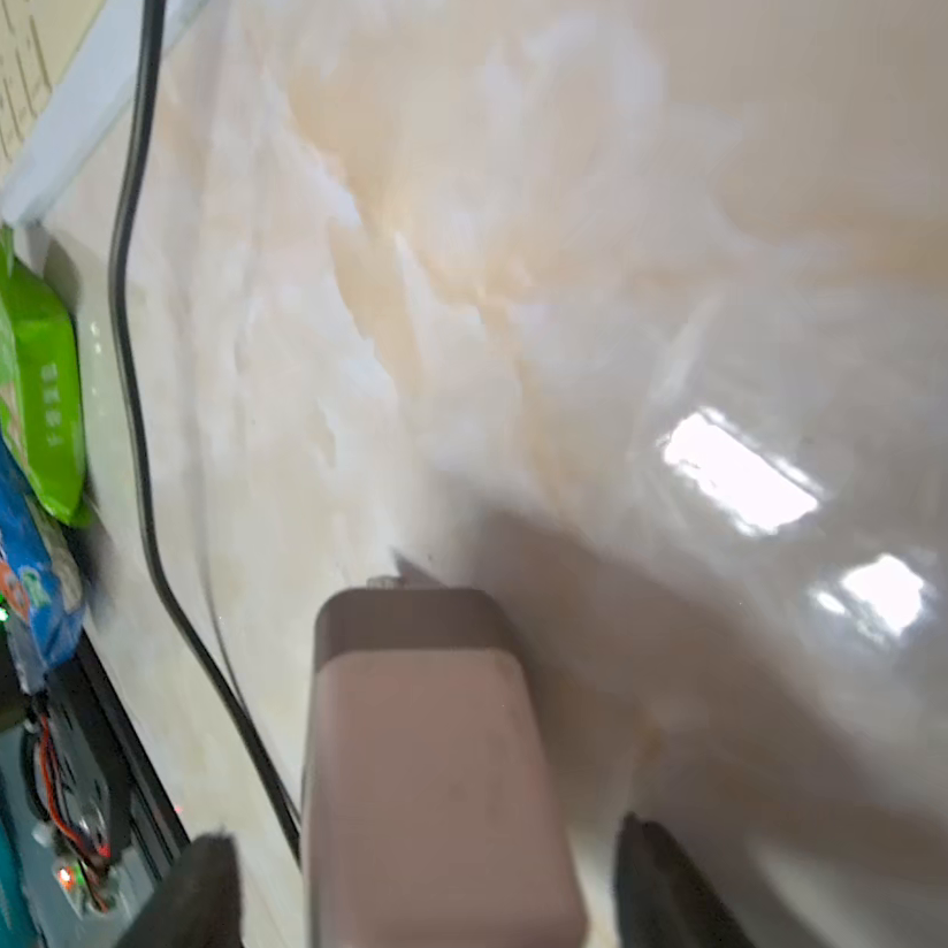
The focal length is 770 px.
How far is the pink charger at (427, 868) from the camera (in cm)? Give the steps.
Real size ≈ 2.7 cm
Edges: (304, 868), (573, 868)
Size in the image = 573 - 304 = 269 px
Depth = focal length · real size / size in the image = 770 · 2.7 / 269 = 7.7 cm
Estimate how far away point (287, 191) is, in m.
0.131
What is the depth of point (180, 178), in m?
0.160
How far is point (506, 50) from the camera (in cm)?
9.0
